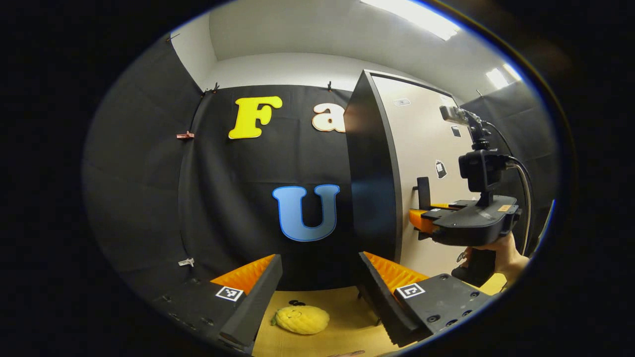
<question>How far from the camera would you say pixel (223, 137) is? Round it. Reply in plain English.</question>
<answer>Looks like 27 inches.</answer>
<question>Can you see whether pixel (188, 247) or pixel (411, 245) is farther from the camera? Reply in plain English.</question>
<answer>My answer is pixel (188, 247).</answer>
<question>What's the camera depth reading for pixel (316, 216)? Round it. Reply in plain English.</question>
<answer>Its depth is about 29 inches.</answer>
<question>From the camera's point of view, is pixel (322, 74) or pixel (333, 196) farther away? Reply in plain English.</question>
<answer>Pixel (322, 74).</answer>
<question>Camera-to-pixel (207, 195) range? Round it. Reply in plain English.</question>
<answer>25 inches from the camera.</answer>
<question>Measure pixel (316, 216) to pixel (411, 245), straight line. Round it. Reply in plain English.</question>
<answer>Close to 20 inches.</answer>
